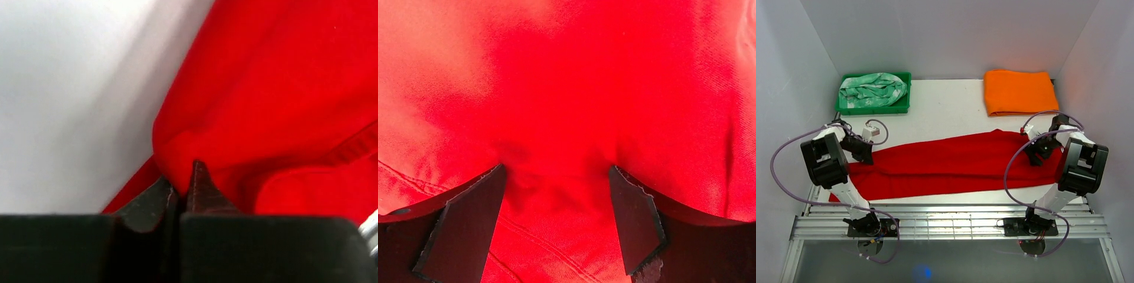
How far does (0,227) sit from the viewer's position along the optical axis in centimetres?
3.7

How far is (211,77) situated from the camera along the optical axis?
0.423ft

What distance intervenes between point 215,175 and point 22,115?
0.093 m

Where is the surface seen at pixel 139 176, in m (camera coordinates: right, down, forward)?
(-0.023, 0.017, 0.140)

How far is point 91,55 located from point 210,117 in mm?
59

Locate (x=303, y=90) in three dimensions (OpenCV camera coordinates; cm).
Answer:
(6.2, -2.7, 15.3)

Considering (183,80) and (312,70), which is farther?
(312,70)

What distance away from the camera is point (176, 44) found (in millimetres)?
124

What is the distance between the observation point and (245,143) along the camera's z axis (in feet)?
0.505

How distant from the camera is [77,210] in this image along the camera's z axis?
14.6cm

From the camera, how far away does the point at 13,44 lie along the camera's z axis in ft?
0.349

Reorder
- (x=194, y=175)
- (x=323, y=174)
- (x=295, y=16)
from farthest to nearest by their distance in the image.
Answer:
(x=323, y=174), (x=295, y=16), (x=194, y=175)

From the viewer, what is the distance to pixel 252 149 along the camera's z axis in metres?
0.158

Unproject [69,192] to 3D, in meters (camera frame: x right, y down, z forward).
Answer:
(-0.057, 0.024, 0.141)

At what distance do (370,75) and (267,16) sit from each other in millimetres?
85

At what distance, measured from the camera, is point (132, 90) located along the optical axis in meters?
0.127

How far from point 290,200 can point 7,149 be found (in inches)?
6.14

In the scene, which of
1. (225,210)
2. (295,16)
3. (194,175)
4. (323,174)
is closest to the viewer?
(225,210)

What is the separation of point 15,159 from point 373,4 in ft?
0.614

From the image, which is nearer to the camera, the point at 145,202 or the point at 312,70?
the point at 145,202

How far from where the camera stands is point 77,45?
4.43 inches

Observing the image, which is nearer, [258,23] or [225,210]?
[225,210]

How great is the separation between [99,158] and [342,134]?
0.146 meters
